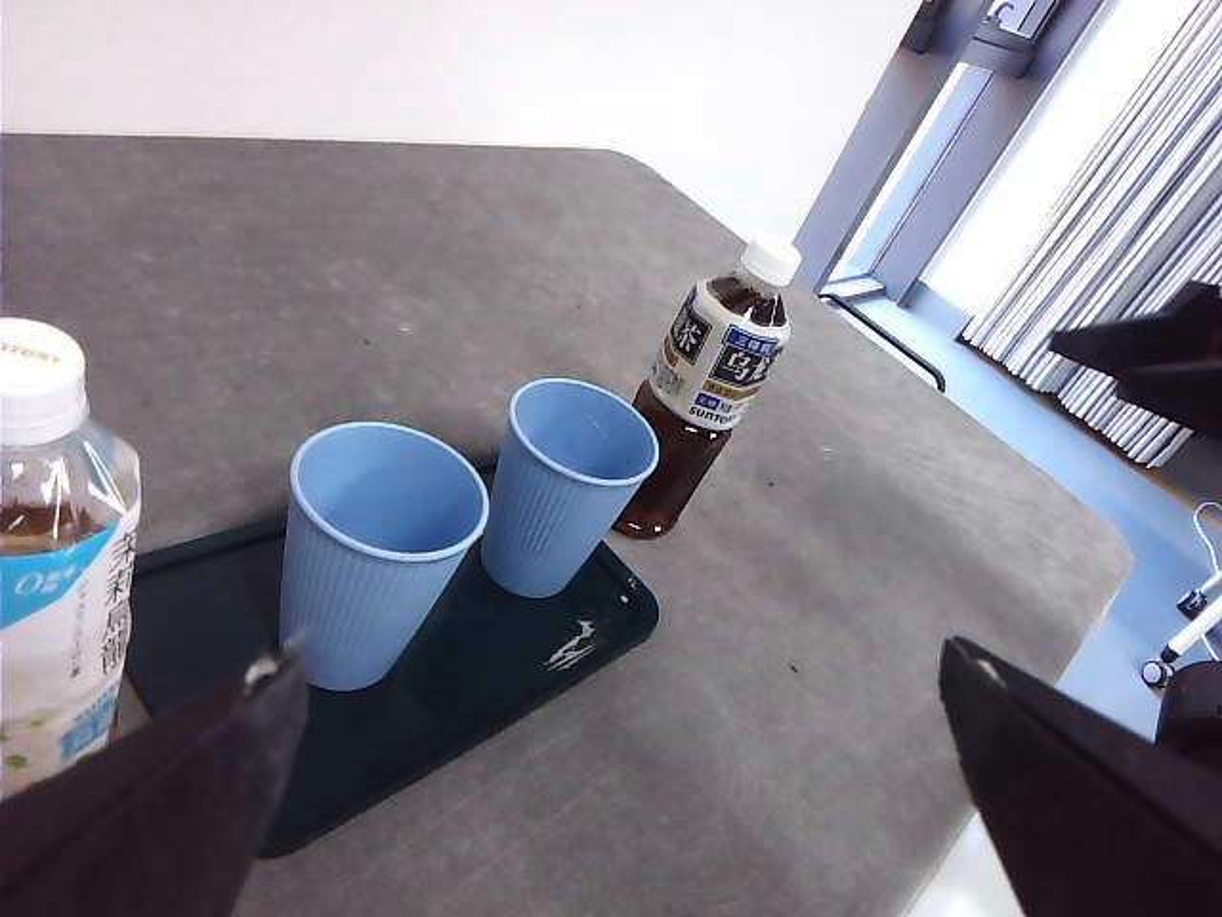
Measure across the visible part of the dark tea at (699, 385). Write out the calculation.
Real size ≈ 6.2 cm
Edge pixels: (656, 363), (745, 409)
Size in the image = √((745 − 656)² + (409 − 363)²) = 100 px
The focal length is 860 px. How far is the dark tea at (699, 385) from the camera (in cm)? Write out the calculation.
Distance = focal length × real size ÷ size in the image = 860 × 6.2 ÷ 100 = 53.3 cm
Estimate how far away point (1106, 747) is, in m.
0.088
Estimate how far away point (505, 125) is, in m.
1.013
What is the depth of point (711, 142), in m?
1.342
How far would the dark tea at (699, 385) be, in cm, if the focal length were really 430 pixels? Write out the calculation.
Distance = focal length × real size ÷ size in the image = 430 × 6.2 ÷ 100 = 26.7 cm
